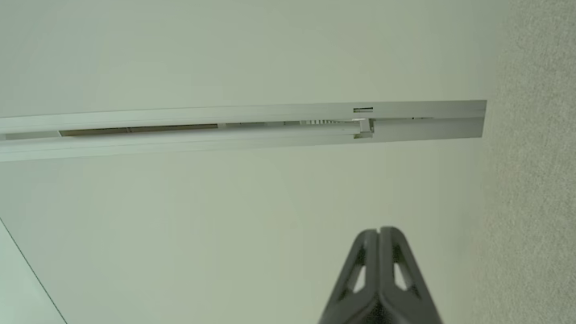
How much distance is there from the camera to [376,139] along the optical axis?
0.733 metres

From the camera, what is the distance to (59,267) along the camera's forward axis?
0.926 m

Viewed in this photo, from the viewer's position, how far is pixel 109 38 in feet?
2.364

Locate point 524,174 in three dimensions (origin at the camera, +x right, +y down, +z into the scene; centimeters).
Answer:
(17.8, 0.8, 27.6)

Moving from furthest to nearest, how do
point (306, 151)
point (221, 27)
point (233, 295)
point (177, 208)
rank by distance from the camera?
point (233, 295) > point (177, 208) > point (306, 151) > point (221, 27)

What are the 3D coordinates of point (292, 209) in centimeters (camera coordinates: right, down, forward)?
(0.9, 9.8, 81.5)

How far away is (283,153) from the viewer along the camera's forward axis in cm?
76.4

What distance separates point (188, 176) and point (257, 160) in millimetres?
137

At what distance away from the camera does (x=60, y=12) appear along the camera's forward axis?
28.09 inches

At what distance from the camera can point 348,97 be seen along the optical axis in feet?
2.319

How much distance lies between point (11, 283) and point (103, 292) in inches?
7.49

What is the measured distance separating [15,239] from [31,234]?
0.133 feet

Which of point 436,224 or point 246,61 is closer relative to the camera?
point 246,61

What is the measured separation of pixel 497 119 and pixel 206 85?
1.683 ft

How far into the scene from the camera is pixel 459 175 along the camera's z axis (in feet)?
2.445

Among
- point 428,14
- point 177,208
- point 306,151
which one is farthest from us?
point 177,208

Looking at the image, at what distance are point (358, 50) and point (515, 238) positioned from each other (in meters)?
0.458

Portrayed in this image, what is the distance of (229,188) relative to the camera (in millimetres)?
807

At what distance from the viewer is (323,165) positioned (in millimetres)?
766

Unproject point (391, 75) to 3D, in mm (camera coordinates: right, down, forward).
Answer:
(176, -148, 679)

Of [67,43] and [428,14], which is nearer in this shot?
[428,14]

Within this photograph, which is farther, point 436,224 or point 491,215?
point 436,224

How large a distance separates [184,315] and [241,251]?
243 millimetres
